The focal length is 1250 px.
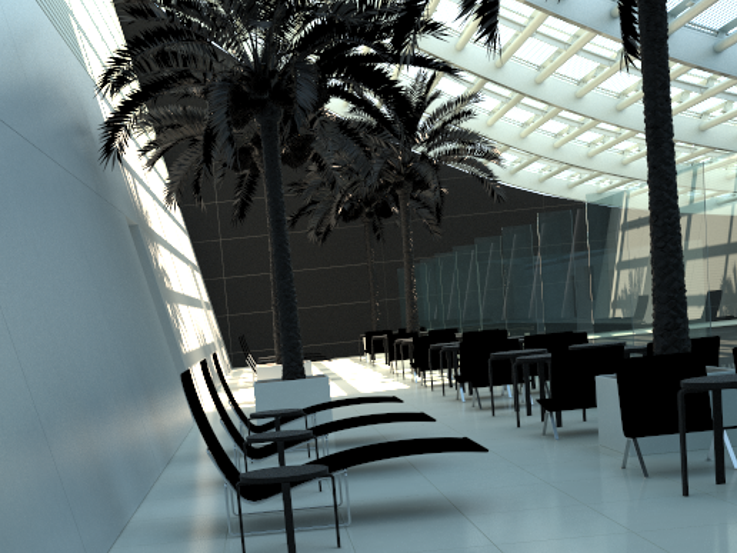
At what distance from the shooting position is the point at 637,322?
54.0 ft

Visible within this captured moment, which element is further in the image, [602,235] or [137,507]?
[602,235]

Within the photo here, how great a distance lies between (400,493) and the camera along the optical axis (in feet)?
32.1

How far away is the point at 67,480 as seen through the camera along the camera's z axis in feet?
25.0

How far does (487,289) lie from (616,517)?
17.2 m

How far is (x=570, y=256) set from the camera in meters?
19.5

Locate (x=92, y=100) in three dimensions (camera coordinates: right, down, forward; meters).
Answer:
(-4.28, -2.70, 19.67)

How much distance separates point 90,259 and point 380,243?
29.3 meters

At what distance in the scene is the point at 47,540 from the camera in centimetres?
649

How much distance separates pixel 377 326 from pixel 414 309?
27.1ft

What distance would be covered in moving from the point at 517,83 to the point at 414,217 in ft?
42.2

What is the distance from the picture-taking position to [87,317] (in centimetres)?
1101

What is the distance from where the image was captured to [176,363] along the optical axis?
810 inches

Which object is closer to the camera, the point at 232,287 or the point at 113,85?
the point at 113,85

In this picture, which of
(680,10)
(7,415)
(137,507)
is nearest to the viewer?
(7,415)

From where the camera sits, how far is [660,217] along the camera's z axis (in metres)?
11.5

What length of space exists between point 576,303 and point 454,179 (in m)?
22.9

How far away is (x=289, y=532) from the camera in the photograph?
7350 millimetres

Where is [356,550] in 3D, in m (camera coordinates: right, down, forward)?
(-0.06, 1.67, 7.52)

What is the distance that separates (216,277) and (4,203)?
32.7 metres

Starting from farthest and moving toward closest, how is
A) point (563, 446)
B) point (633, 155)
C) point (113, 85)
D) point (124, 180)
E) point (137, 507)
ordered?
1. point (633, 155)
2. point (124, 180)
3. point (113, 85)
4. point (563, 446)
5. point (137, 507)

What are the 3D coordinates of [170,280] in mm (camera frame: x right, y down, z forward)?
(-3835, 70, 24277)

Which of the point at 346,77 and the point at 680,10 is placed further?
the point at 680,10
